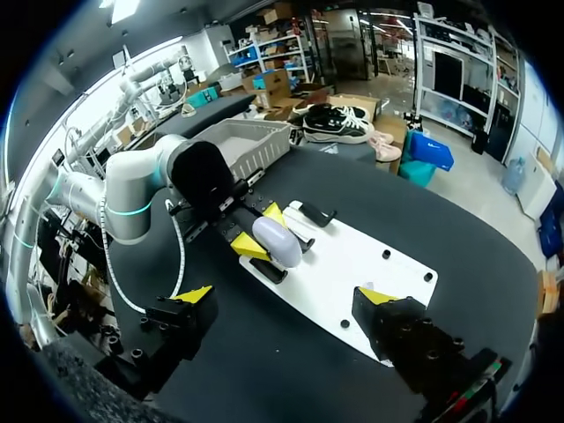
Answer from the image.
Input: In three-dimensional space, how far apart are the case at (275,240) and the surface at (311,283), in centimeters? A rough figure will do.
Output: 13 centimeters
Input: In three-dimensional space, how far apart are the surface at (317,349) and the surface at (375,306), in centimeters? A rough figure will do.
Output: 18 centimeters
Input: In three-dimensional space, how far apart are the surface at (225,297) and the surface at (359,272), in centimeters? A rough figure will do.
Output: 22 centimeters
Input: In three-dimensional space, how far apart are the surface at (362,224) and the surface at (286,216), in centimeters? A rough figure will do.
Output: 14 centimeters
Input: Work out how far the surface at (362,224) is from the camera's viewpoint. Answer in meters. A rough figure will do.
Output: 0.31 meters
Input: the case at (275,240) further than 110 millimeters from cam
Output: yes
